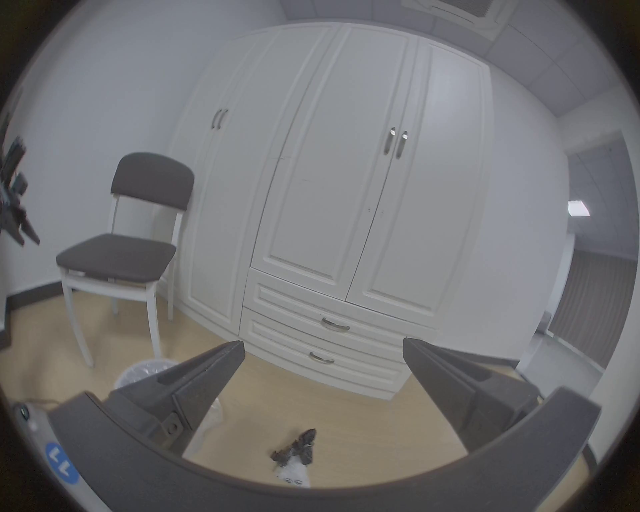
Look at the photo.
### What distance is the point at (324, 140) from the camera at?
The camera is 56.1 centimeters from the point at (324, 140).

### From the point at (385, 233), how far is the point at (396, 169)?
I get 22.9 centimeters.

### the depth at the point at (271, 296)?
Estimated at 67.4 centimeters.

### How far from the camera would you say the point at (396, 169) is?
It's about 53.1 centimeters away.

### Estimate depth: the point at (448, 153).
I'd say 48.2 centimeters.

